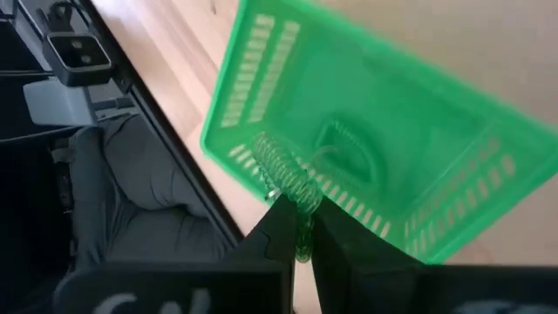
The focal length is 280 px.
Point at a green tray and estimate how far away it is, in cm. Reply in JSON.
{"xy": [423, 155], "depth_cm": 16.5}
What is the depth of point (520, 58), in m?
0.131
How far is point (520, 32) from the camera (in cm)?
12.8
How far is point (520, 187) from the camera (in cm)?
10.2
